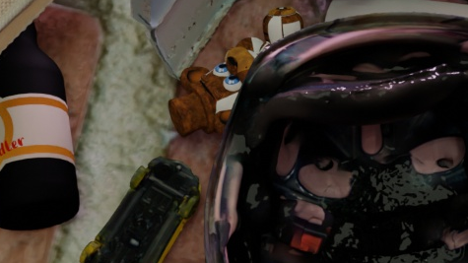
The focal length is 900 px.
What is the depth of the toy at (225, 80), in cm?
62.9
